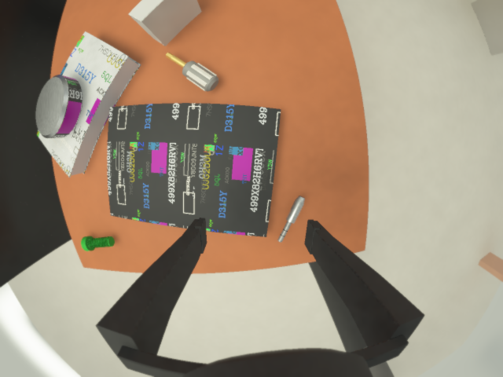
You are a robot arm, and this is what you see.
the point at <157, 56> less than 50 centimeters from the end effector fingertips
Yes.
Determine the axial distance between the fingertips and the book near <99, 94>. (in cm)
5.9 centimeters.
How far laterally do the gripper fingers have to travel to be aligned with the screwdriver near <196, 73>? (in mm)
62 millimeters left.
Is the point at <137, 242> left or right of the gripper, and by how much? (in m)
0.168 meters left.
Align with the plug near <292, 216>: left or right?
Right.
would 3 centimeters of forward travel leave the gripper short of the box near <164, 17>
Yes.
